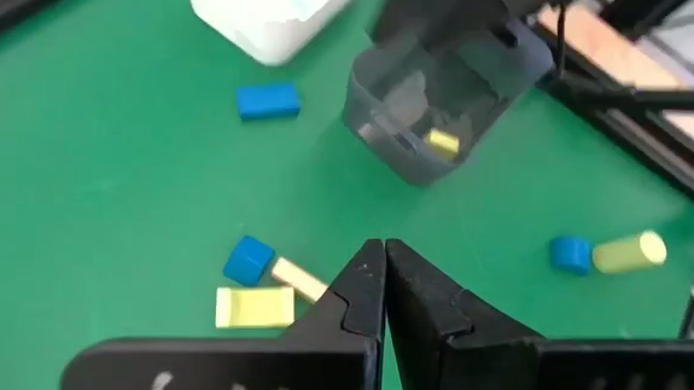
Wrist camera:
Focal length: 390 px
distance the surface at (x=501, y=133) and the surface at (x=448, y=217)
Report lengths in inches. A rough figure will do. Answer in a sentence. The distance separating the surface at (x=501, y=133) and the surface at (x=448, y=217) is roughly 5 in.
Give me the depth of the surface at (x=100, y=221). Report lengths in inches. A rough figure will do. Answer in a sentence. Looking through the camera, the surface at (x=100, y=221) is about 13 in away.
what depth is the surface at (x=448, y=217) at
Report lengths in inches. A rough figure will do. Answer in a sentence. The surface at (x=448, y=217) appears at a camera distance of 16 in.
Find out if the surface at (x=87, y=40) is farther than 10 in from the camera Yep
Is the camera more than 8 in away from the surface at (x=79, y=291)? Yep
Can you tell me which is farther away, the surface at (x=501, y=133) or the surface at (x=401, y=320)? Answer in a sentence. Comparing the surface at (x=501, y=133) with the surface at (x=401, y=320), the object at greater depth is the surface at (x=501, y=133).
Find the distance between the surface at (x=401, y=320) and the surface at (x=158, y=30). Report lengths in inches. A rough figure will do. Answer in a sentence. Measured in 3D, the distance from the surface at (x=401, y=320) to the surface at (x=158, y=30) is 17 in.
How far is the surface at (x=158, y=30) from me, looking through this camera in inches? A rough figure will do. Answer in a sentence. Seen from the camera, the surface at (x=158, y=30) lies at a depth of 16 in.
